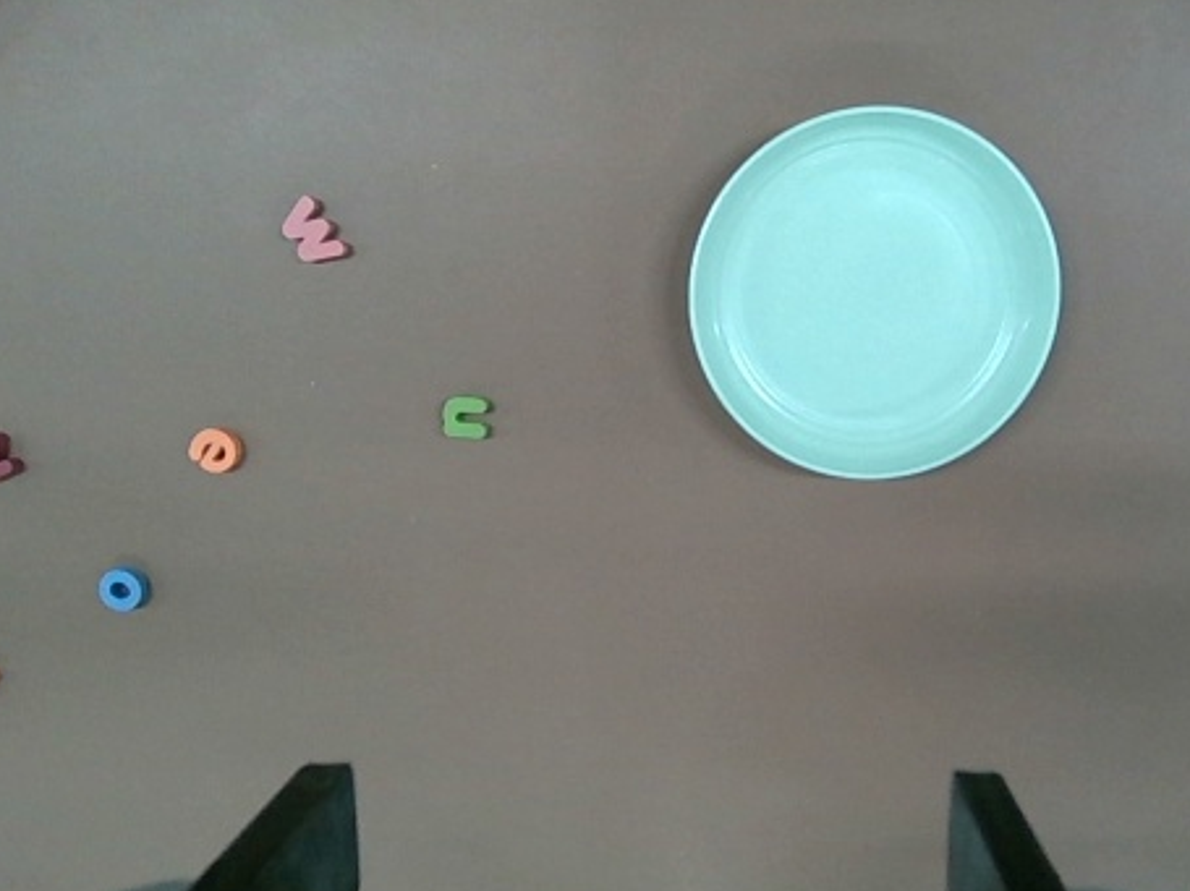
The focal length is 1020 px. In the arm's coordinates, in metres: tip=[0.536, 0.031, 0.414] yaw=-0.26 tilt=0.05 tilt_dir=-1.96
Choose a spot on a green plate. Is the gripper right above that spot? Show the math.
Green plate: pixel (877, 296)
Spot straight below the gripper: (706, 410)
Error right in the picture ≈ 0.095 m
Error up in the picture ≈ 0.064 m
Picture right, in the arm's axes = (cos(yaw), sin(yaw)) = (cos(-0.26), sin(-0.26)) = (0.966, -0.257)
Picture up, in the arm's axes = (-sin(yaw), cos(yaw)) = (0.257, 0.966)
Move = error right × picture right + error up × picture up = 0.095 × (0.966, -0.257) + 0.064 × (0.257, 0.966) = (0.108, 0.037) m
Goal = tip + move = (0.536, 0.031) + (0.108, 0.037) = (0.644, 0.068) m
Length of the move = √(0.108² + 0.037²) = 0.114 m
Lined up (within 0.02 m)? 0.114 ≥ 0.02, so no
